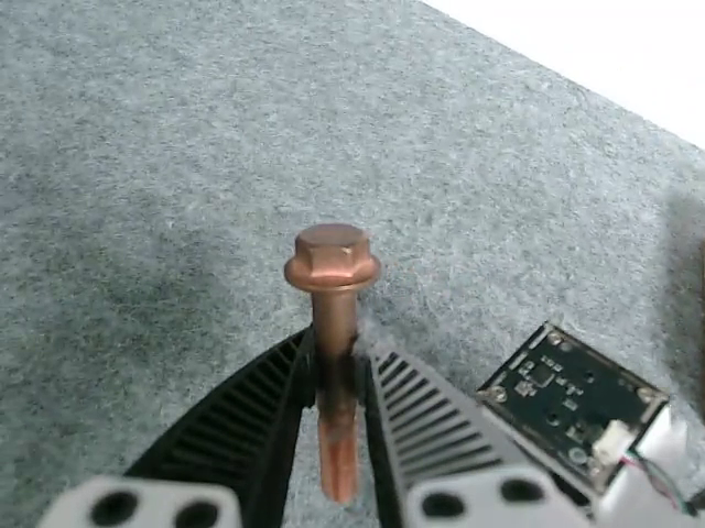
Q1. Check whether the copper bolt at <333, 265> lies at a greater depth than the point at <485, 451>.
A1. Yes.

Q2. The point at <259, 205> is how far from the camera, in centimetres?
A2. 29.3 cm.

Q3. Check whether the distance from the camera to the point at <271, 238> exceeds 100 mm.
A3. Yes.

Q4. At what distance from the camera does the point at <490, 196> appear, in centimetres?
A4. 33.5 cm.

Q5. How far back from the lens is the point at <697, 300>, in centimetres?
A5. 32.2 cm.

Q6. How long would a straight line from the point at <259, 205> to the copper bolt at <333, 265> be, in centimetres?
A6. 19.5 cm.

